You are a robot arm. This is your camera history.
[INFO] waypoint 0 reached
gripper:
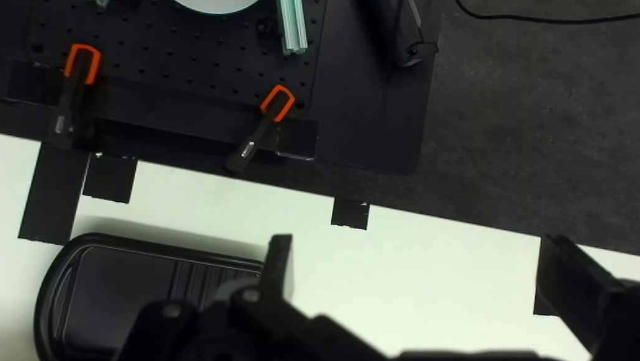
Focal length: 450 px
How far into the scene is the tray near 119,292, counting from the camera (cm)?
Approximately 51.2 cm
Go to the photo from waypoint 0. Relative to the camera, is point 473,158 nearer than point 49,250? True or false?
False
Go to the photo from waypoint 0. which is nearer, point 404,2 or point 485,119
Point 404,2
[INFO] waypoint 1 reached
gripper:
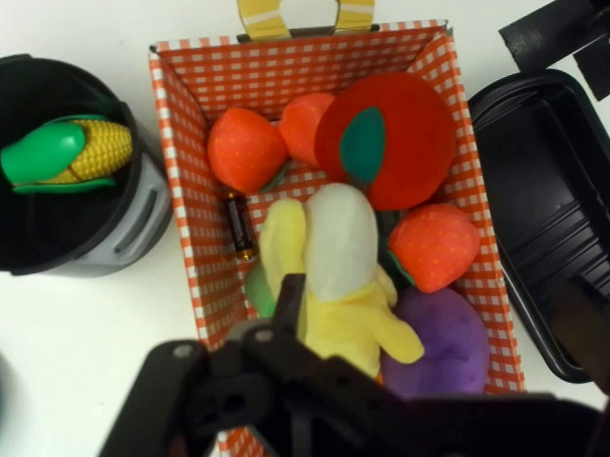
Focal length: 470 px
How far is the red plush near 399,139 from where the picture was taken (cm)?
Approximately 23.9 cm
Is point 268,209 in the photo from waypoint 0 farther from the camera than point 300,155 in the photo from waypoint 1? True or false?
True
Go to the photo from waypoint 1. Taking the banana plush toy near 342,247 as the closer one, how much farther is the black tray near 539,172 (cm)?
Approximately 16.9 cm
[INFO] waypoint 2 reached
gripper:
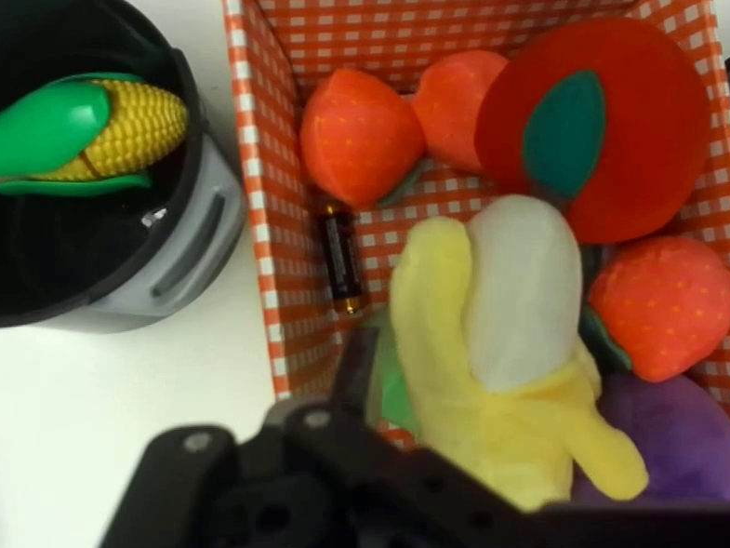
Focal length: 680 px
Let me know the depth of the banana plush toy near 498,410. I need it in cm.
Approximately 19.6 cm
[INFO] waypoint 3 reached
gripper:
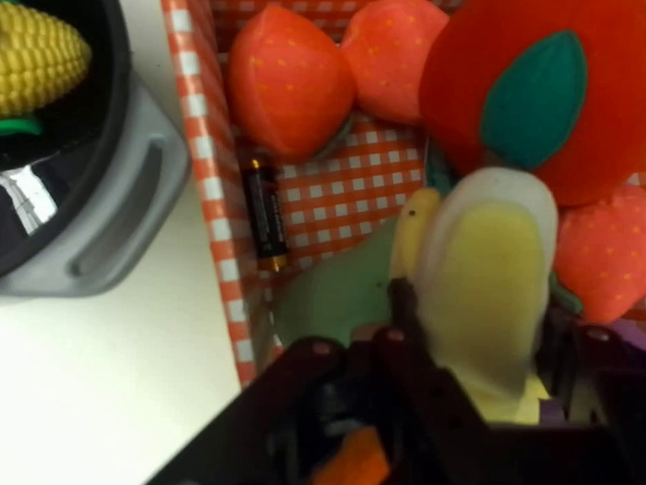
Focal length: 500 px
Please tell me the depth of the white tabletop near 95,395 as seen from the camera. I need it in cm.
Approximately 21.3 cm
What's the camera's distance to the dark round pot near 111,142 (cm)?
Approximately 14.5 cm
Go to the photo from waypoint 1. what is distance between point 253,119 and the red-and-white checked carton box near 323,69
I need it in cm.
Approximately 5.4 cm
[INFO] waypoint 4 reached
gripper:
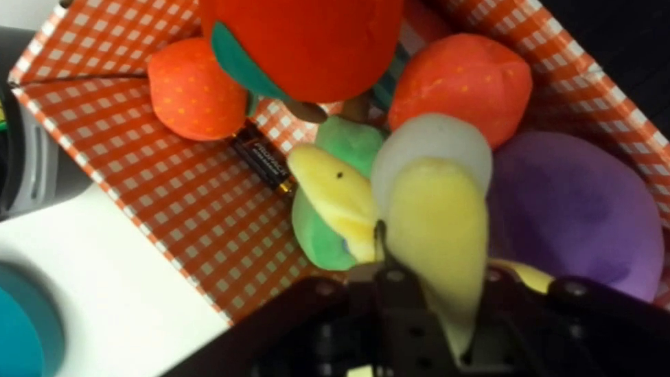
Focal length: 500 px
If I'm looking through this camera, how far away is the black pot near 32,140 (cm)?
Approximately 25.0 cm
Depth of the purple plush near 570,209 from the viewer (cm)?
Approximately 19.2 cm
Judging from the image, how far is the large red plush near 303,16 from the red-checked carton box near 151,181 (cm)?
Approximately 12.3 cm
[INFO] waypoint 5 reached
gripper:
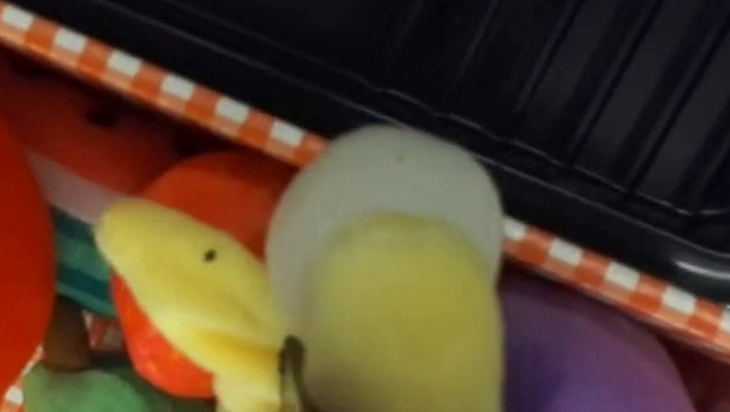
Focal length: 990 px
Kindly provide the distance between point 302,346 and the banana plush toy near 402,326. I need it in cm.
Approximately 1.6 cm
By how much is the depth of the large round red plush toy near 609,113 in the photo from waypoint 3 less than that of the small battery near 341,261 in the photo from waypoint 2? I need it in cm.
15.7 cm
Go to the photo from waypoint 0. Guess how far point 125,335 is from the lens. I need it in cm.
Approximately 51.3 cm
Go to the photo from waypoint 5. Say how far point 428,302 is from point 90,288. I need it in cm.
Approximately 11.3 cm
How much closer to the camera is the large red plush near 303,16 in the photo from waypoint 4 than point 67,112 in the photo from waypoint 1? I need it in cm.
12.5 cm
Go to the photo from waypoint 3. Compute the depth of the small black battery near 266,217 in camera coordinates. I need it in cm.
Approximately 21.0 cm
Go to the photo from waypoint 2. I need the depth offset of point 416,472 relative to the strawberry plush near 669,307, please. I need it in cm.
Approximately -13.1 cm
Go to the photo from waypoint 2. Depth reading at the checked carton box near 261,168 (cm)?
Approximately 22.2 cm
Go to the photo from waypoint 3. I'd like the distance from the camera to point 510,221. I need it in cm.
Approximately 13.3 cm
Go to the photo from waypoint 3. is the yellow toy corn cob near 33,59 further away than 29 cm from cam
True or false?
False
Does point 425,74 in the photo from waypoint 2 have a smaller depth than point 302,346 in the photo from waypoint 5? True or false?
False
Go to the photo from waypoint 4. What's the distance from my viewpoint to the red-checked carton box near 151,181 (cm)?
Approximately 24.6 cm
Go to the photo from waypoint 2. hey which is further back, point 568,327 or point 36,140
Point 36,140
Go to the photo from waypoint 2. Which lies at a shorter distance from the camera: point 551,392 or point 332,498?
Point 332,498
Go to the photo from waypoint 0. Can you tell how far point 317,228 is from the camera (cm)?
Approximately 57.2 cm
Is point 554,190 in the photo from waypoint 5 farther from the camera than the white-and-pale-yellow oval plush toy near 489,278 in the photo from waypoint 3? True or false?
True
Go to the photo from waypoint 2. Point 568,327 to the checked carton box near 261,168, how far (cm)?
Approximately 10.9 cm
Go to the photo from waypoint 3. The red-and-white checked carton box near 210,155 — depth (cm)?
Approximately 13.9 cm
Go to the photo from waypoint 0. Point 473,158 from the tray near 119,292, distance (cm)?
Approximately 121.0 cm
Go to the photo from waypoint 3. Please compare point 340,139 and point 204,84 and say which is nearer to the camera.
Point 204,84
